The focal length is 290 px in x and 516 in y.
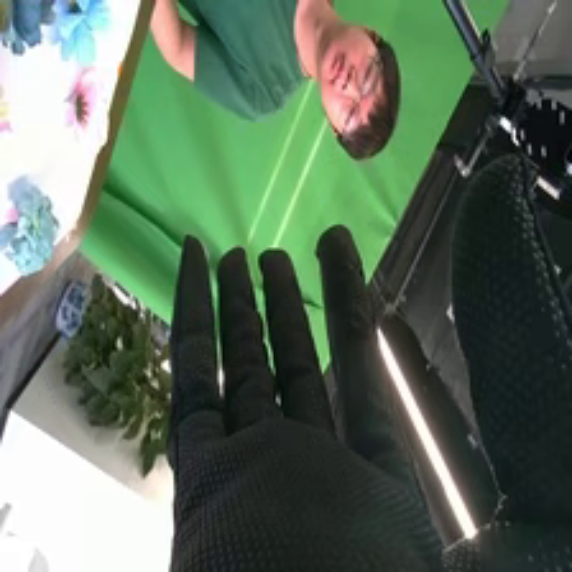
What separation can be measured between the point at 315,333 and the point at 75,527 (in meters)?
2.53

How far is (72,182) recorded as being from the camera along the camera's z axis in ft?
1.11

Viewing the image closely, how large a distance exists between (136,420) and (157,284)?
1.78 meters

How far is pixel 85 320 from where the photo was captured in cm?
269.7

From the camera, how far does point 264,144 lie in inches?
53.70

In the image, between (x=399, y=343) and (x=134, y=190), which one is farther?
(x=399, y=343)

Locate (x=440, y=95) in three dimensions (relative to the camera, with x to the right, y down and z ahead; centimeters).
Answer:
(75.6, -52.9, 142.9)

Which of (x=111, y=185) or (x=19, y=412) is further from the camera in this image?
(x=19, y=412)

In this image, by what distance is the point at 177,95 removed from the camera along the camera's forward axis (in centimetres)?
125.1

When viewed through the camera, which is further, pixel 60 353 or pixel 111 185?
pixel 60 353

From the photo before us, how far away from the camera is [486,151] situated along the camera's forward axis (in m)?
2.63

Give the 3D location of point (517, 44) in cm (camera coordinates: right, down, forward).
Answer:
(188.2, -111.2, 235.9)

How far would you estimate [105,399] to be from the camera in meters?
2.72

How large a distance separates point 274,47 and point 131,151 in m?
0.83

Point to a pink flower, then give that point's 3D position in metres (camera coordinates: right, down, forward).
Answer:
[85,103], at (-0.199, -0.099, 0.279)

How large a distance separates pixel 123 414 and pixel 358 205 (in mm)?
2489

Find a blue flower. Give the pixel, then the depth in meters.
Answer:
(31, 228), 0.243 meters

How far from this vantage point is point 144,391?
287.2cm

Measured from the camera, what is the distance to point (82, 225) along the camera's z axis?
42.2 cm
